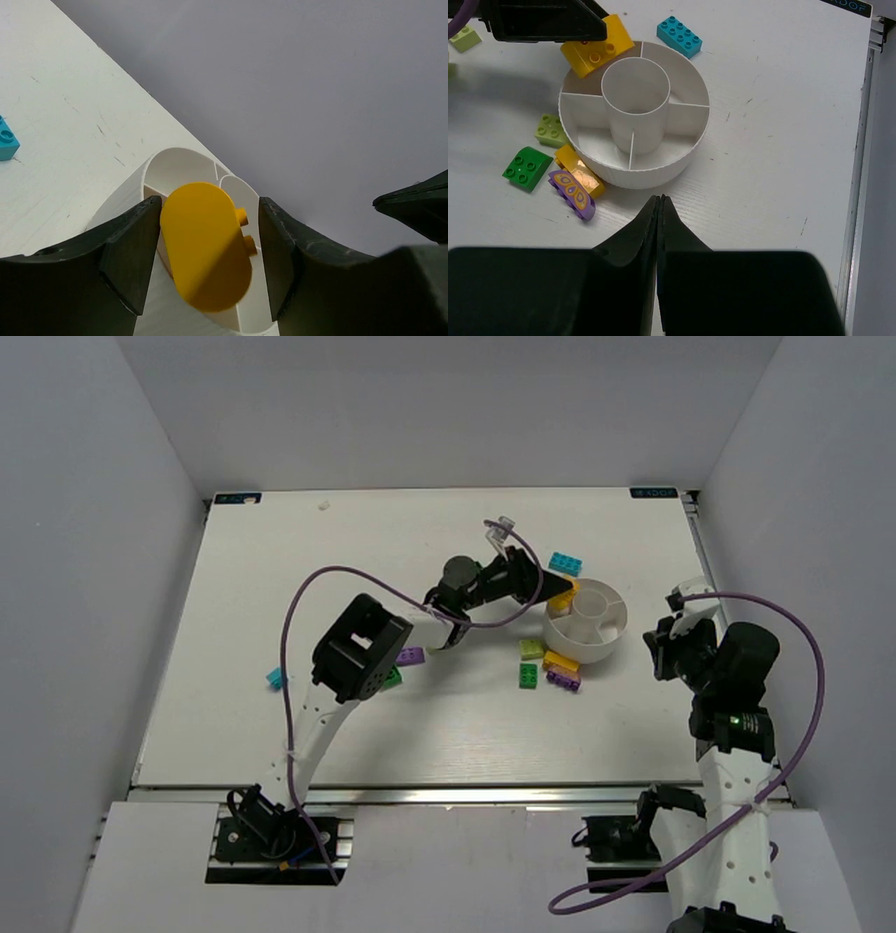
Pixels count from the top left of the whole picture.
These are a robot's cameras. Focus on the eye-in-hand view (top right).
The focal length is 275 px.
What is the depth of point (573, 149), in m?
0.317
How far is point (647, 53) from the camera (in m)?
0.294
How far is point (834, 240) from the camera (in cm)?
34.3
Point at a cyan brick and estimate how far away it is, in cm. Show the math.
Location: (679, 36)
Endpoints: (661, 22), (696, 53)
Apparent size = √((696 − 661)² + (53 − 22)²) = 47 px
Real size ≈ 6.9 cm
Depth = focal length × real size ÷ apparent size = 275 × 6.9 ÷ 47 = 40.4 cm
